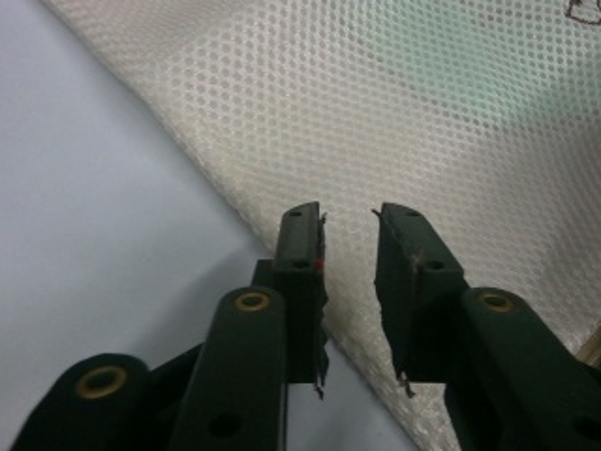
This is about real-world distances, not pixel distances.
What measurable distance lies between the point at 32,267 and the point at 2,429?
0.044 metres

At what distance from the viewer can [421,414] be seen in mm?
114

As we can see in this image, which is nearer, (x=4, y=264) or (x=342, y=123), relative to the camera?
(x=4, y=264)

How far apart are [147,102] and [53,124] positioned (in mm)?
34

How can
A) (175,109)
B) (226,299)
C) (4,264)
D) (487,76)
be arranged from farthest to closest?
(487,76) → (175,109) → (4,264) → (226,299)

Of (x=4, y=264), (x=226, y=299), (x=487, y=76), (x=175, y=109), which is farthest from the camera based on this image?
(x=487, y=76)

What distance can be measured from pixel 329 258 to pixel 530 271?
0.076 metres

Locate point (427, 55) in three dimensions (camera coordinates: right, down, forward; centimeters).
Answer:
(5.4, -7.2, 17.1)

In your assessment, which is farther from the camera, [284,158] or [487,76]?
[487,76]

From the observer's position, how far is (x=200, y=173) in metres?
0.146

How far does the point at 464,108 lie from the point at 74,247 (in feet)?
0.508

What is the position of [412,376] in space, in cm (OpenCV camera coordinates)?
(2.2, 2.9, 7.8)

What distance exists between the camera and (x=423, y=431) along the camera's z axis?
0.369ft

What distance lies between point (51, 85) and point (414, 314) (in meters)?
0.155

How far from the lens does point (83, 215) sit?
0.134m

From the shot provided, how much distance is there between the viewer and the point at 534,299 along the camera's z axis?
0.429 ft

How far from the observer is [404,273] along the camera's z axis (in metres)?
0.079

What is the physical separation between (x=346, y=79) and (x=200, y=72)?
0.057 m

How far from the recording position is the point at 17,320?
0.118 metres

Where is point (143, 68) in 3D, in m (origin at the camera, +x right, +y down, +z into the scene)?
(-0.057, -0.058, 0.151)

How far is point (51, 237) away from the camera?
0.425 ft

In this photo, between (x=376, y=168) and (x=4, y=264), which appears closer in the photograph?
(x=4, y=264)

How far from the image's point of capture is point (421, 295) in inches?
2.91
